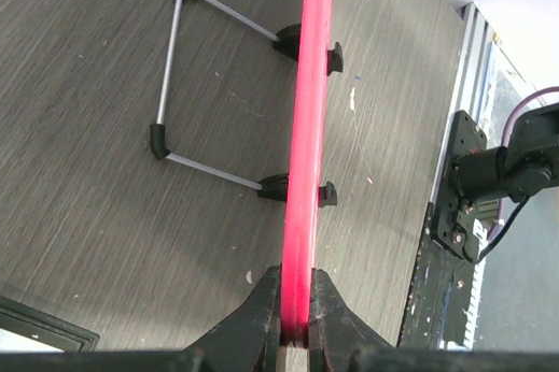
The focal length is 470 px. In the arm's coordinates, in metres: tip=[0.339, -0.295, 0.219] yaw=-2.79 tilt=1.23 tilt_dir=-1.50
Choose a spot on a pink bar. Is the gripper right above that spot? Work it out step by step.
Pink bar: pixel (316, 62)
Spot straight below the gripper: (106, 310)
Error right in the image ≈ -0.030 m (as if seen from straight overhead; perspective puts the point's pixel right of the landing spot)
Error up in the image ≈ 0.041 m
Image right, in the arm's axes = (cos(yaw), sin(yaw)) = (cos(-2.79), sin(-2.79)) = (-0.939, -0.344)
Image up, in the arm's axes = (-sin(yaw), cos(yaw)) = (0.344, -0.939)
Move = error right × image right + error up × image up = -0.030 × (-0.939, -0.344) + 0.041 × (0.344, -0.939) = (0.042, -0.028) m
New position = tip + move = (0.339, -0.295) + (0.042, -0.028) = (0.381, -0.323) m
Distance to move = √(0.042² + (-0.028)²) = 0.050 m
Lined up (within 0.02 m)? 0.050 ≥ 0.02, so no
